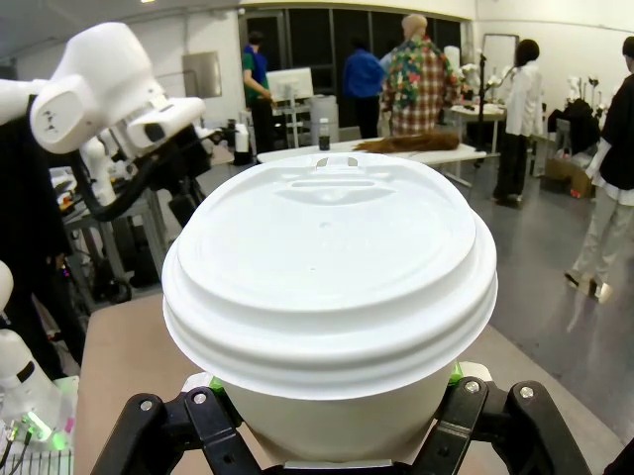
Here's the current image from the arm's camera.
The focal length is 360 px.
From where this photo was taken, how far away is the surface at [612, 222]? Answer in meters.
1.782m

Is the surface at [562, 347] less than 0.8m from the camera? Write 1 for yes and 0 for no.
0

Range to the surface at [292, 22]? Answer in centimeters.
555.3cm

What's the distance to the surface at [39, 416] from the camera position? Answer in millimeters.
555mm

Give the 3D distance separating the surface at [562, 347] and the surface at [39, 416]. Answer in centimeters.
230.4cm

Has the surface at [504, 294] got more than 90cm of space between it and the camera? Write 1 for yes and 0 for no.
1

